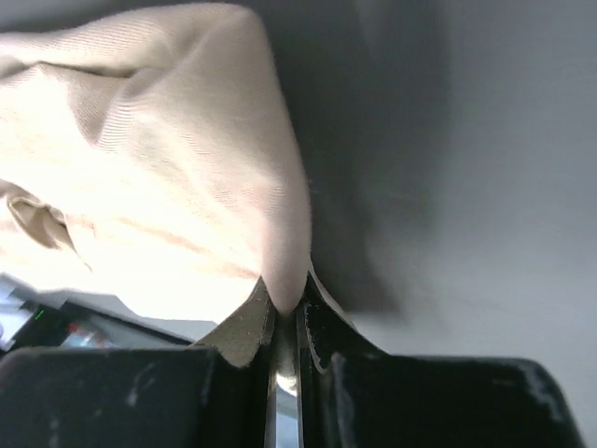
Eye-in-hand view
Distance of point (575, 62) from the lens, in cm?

8.0

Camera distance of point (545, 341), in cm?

16.0

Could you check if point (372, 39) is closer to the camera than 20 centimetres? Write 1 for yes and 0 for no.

1

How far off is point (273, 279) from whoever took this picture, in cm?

11.5

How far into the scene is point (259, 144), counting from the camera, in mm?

110

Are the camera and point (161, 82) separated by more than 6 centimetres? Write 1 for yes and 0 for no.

1

